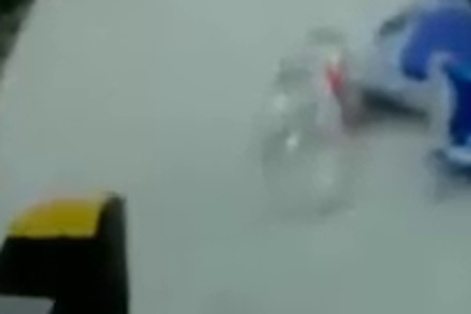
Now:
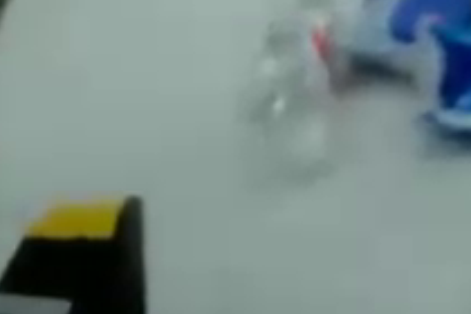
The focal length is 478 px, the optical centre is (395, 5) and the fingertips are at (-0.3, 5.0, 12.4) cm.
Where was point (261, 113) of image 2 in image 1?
[273, 149]
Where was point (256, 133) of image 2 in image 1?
[268, 169]
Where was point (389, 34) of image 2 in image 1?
[400, 71]
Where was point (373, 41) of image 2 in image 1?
[385, 77]
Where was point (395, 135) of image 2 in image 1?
[407, 172]
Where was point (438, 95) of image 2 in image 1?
[449, 132]
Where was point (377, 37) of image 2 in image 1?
[389, 73]
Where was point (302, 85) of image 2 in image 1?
[315, 121]
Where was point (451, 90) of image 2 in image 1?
[462, 127]
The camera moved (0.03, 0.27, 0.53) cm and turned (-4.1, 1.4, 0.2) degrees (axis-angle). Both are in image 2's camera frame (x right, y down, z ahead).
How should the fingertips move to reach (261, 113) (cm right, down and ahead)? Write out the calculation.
In image 1: (273, 149)
Lens distortion: too large to triangulate
Estimated depth ≈ 30.4 cm
Right of the camera ≈ -8.9 cm
Down from the camera ≈ 7.2 cm
From the fingertips = (right, down, depth) − fingertips = (-8.9, 7.2, 30.4) − (-0.3, 5.0, 12.4) = (-8.6, 2.2, 18.0) cm
If I closed now, would that point be between the fingertips? no
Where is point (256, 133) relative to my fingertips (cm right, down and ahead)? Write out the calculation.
In image 1: (268, 169)
Lens distortion: too large to triangulate
Estimated depth ≈ 31.2 cm
Right of the camera ≈ -9.6 cm
Down from the camera ≈ 8.8 cm
From the fingertips = (right, down, depth) − fingertips = (-9.6, 8.8, 31.2) − (-0.3, 5.0, 12.4) = (-9.3, 3.8, 18.8) cm
If I closed now, would that point be between the fingertips? no
